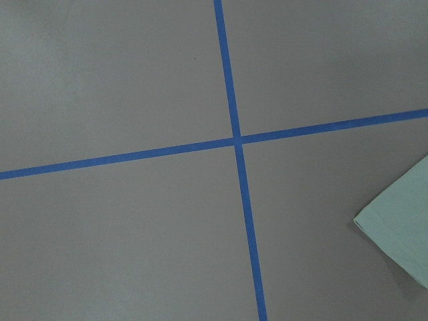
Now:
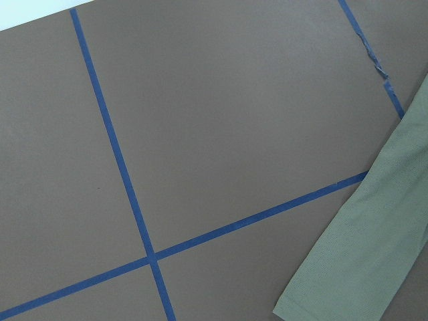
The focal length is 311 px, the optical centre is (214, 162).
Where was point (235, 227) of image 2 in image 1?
[331, 127]
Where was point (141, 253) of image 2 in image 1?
[228, 133]
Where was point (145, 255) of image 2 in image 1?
[231, 136]
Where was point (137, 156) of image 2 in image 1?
[240, 33]
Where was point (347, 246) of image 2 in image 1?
out of view
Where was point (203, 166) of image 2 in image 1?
[310, 56]
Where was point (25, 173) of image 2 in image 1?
[125, 31]
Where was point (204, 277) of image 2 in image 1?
[287, 170]
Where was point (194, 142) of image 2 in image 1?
[306, 29]
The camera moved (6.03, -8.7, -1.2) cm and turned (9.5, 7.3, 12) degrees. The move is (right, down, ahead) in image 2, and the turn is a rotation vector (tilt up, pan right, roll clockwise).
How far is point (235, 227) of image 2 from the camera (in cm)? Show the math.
Match in image 1: (331, 127)
Lens distortion: small
Without the rotation = (331, 127) rotated by (-9.5, -7.3, -12) degrees = (283, 160)
Disparity in y = 160 − 227 = -67 px
Pixels from centre = 160 − 162 = -2 px
Depth = (focal length × move down − pixels from centre × move ahead) ÷ disparity = (311 × (-8.7) − (-2) × (-1.2)) ÷ (-67) = (-2705.7 − 2.4) ÷ (-67) = -2708.1 ÷ (-67) = 40.4 cm
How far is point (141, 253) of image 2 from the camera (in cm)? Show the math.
Match in image 1: (228, 133)
Lens distortion: small
Without the rotation = (228, 133) rotated by (-9.5, -7.3, -12) degrees = (188, 186)
Disparity in y = 186 − 253 = -67 px
Pixels from centre = 186 − 162 = 24 px
Depth = (focal length × move down − pixels from centre × move ahead) ÷ disparity = (311 × (-8.7) − 24 × (-1.2)) ÷ (-67) = (-2705.7 − (-28.8)) ÷ (-67) = -2676.9 ÷ (-67) = 40.0 cm
